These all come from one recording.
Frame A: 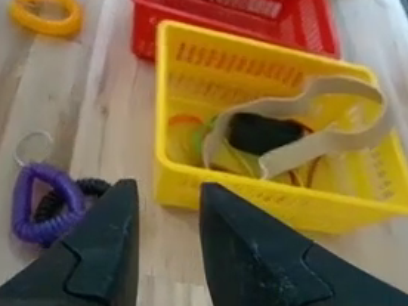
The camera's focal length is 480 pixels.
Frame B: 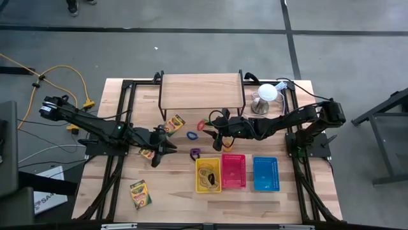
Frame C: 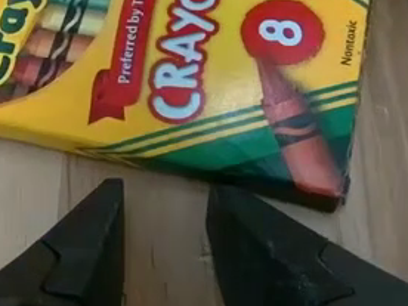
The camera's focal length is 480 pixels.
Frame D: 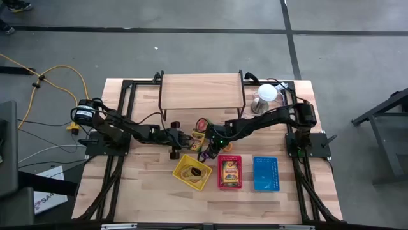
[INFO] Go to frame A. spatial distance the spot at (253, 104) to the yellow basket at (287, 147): 0.037 m.
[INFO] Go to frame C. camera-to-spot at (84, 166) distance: 0.118 m.
